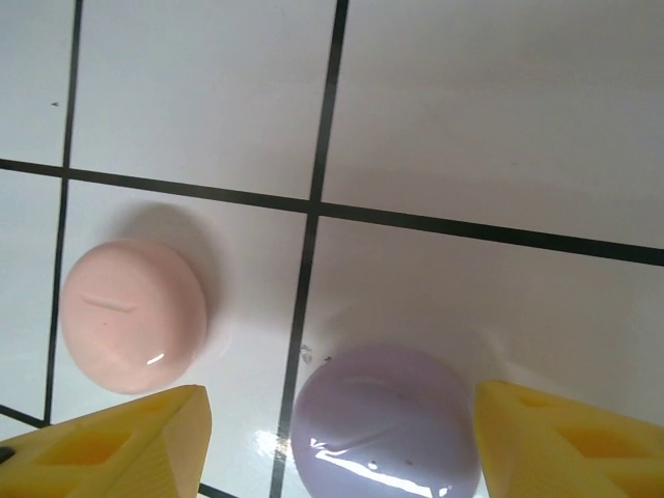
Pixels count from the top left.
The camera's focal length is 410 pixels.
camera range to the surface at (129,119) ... 141 mm
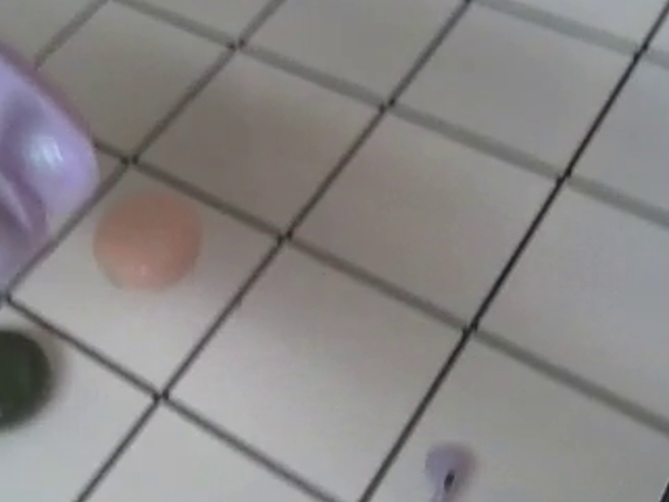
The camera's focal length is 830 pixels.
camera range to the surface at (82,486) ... 336 mm
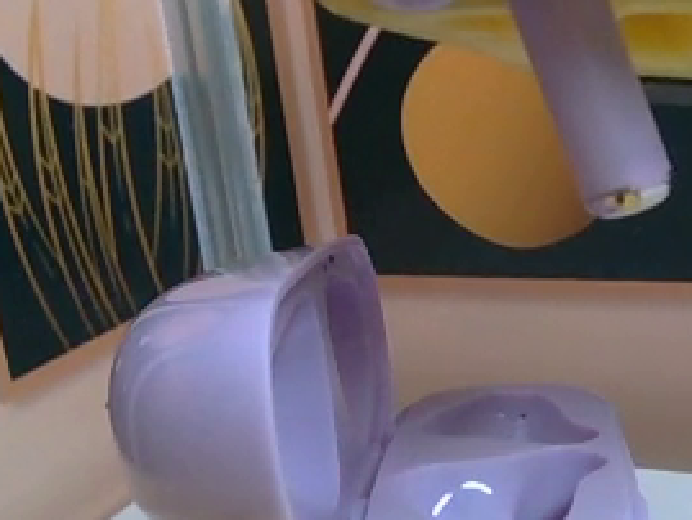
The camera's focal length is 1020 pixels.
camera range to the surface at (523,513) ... 76 mm
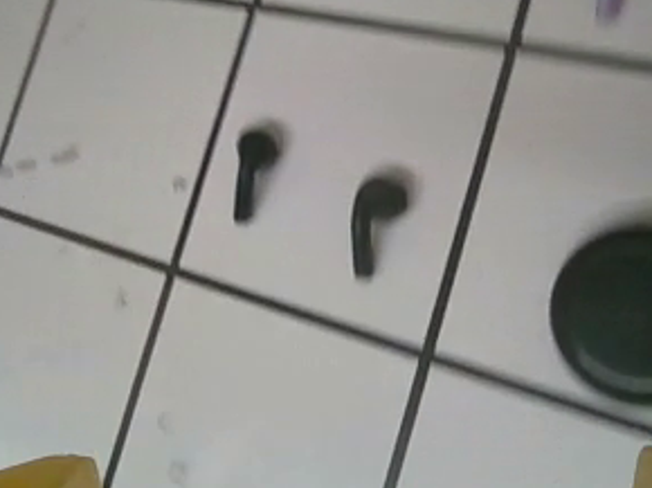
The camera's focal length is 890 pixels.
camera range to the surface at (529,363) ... 260 mm
